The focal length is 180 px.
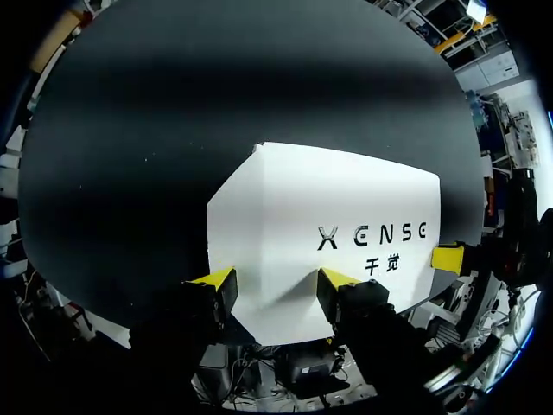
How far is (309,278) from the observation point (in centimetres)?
11.0

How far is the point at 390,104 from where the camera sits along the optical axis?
175 mm

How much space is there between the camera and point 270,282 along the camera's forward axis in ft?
0.351

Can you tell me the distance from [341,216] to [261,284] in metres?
0.067

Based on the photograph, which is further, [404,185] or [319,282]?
[404,185]

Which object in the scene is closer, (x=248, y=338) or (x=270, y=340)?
(x=270, y=340)

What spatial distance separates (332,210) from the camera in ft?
0.372

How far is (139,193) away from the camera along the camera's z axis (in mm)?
124

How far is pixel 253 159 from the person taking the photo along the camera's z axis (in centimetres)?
10.8

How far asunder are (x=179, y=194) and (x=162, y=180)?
0.020 m

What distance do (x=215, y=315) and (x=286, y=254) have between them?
56 millimetres

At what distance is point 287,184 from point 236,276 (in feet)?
0.214

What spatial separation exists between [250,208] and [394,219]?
109mm

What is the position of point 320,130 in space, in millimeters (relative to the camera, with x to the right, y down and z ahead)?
(39, -67, 155)

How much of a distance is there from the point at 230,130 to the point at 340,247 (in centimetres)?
12.4

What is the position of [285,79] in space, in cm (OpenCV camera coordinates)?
(0.7, -12.2, 14.9)

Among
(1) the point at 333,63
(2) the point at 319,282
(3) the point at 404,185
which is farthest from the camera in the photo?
(1) the point at 333,63

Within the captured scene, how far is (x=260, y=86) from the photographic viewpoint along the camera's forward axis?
14.4 centimetres

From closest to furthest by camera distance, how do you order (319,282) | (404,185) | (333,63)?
(319,282), (404,185), (333,63)

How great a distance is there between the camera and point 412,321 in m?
1.026

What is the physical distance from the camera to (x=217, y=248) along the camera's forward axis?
10.7cm

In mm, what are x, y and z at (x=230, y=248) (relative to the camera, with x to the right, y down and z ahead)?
(-29, 27, 106)

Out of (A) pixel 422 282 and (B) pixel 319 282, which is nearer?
(B) pixel 319 282
